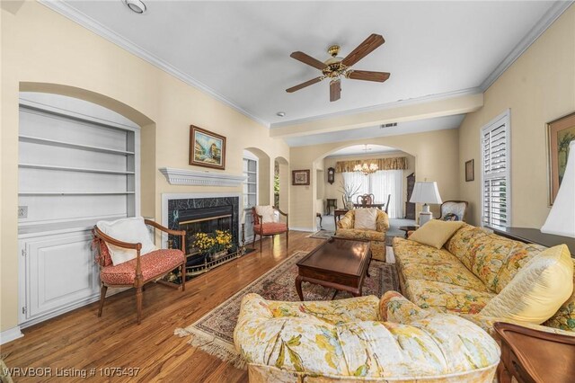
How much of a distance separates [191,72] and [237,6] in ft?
4.27

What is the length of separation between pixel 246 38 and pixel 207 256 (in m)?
2.87

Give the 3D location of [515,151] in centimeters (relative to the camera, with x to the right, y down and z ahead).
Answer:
(269, -47, 245)

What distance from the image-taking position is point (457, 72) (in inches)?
107

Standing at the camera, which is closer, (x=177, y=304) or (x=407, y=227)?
(x=177, y=304)

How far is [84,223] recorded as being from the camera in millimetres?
2133

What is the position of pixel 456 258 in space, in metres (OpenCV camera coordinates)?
(1.79, 0.71, 2.19)

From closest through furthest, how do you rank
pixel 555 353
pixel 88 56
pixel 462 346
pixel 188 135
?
pixel 462 346 → pixel 555 353 → pixel 88 56 → pixel 188 135

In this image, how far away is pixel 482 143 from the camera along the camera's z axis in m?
3.33

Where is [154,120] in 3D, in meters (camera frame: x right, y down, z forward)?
(-1.62, -0.87, 2.52)

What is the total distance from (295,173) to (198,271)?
3.86 meters

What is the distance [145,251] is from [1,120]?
1463mm

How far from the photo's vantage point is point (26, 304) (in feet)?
5.47

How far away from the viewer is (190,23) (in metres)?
1.97

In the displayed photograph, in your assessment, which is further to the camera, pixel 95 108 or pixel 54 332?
pixel 95 108

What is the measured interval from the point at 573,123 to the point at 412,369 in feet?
8.04

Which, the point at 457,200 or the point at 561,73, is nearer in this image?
the point at 561,73

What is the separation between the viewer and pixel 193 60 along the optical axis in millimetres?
2516

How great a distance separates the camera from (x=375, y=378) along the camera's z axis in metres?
0.48

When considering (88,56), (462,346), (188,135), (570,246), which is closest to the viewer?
(462,346)

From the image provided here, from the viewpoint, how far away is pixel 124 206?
8.65ft

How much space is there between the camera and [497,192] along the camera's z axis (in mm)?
2949

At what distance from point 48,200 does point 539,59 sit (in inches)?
196
